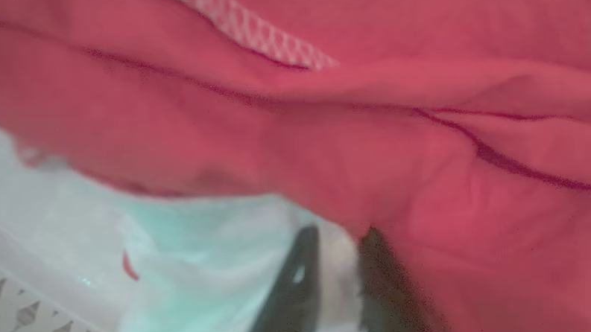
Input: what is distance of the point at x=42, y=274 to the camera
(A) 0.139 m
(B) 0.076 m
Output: A
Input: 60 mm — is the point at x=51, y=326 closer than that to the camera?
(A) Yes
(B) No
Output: B
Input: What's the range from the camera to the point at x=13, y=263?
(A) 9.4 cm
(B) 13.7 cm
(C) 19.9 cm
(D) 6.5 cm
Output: B
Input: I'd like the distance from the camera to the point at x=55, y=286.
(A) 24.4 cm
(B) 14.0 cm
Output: B
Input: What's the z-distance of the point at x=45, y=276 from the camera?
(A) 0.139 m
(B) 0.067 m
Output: A
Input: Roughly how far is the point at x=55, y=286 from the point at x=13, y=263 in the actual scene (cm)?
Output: 1.5 cm
